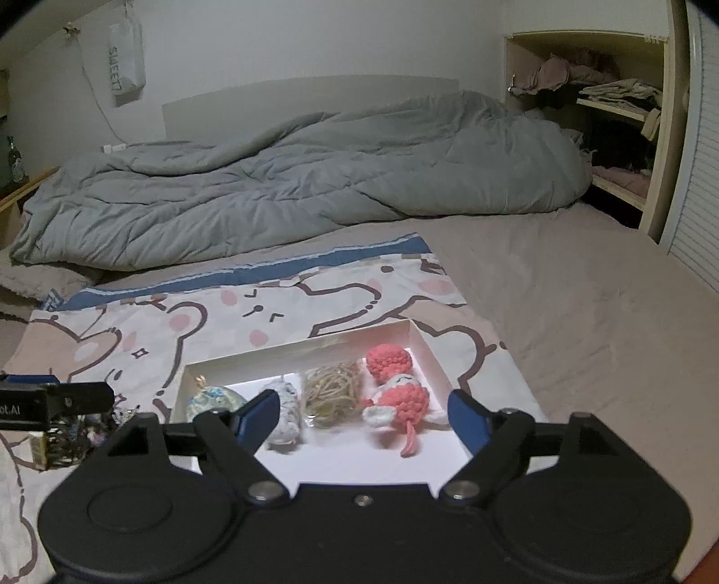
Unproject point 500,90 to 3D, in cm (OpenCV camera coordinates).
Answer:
(59.0, -97.8, 115.3)

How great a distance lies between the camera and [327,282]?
0.602 metres

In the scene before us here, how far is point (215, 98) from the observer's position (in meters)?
0.963

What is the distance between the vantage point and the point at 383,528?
44 mm

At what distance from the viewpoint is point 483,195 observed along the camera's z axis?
2.735 feet

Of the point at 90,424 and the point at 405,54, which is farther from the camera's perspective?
the point at 405,54

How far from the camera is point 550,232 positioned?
761mm

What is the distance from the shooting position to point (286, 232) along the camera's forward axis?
0.774 metres

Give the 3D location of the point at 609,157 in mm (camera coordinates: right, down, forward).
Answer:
(871, -554, 871)

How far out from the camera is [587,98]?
0.784 m

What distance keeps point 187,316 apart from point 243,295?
114 mm

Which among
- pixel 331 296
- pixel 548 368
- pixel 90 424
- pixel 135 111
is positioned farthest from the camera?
pixel 135 111

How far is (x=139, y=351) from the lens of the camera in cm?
47.5

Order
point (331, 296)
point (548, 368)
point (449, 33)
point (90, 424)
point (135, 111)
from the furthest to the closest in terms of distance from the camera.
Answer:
point (449, 33) > point (135, 111) > point (331, 296) > point (548, 368) > point (90, 424)

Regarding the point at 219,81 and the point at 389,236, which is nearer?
the point at 389,236

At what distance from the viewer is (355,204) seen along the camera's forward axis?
79.9 centimetres

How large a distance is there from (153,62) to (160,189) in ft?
2.022

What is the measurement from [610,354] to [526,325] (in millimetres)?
157

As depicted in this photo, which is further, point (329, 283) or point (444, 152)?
point (444, 152)

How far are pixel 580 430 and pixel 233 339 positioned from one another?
1.675 ft

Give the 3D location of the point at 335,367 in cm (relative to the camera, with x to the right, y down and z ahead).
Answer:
(-3.7, 6.6, 39.5)

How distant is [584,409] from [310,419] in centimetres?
36.1

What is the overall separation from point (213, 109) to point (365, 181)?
0.733 m
